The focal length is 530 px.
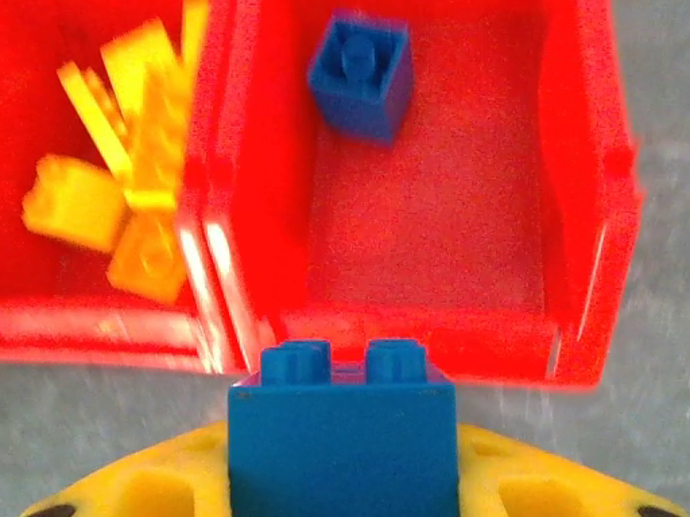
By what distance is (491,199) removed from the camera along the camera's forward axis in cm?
22.1

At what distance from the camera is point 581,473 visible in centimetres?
7.0

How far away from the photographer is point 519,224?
0.708 ft

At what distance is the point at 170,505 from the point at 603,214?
0.12 m

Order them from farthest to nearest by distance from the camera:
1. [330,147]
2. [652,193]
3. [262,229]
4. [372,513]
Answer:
[330,147] > [652,193] > [262,229] > [372,513]

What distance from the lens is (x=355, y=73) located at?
0.672 ft

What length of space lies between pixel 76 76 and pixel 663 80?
261mm

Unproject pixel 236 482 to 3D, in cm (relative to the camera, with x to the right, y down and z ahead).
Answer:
(-1.5, 3.0, 7.2)

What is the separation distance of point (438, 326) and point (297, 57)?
0.12 metres

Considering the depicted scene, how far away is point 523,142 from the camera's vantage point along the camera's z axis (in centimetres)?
22.5

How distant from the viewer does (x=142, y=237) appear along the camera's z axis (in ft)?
0.72

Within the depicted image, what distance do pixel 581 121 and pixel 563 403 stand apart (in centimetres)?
10.5

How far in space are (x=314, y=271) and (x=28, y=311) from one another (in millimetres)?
111

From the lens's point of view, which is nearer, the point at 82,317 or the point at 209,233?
the point at 209,233

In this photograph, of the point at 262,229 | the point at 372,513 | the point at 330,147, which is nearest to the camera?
the point at 372,513

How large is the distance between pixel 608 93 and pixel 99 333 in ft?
0.62

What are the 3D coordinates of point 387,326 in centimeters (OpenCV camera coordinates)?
(1.4, 2.2, 17.3)

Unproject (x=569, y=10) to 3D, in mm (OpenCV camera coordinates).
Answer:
(72, -79, 165)

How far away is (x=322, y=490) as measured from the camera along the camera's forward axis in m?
0.07

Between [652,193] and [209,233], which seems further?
[652,193]

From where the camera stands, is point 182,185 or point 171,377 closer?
point 182,185

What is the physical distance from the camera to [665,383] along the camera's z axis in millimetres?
192

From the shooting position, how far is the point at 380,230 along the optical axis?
8.94 inches
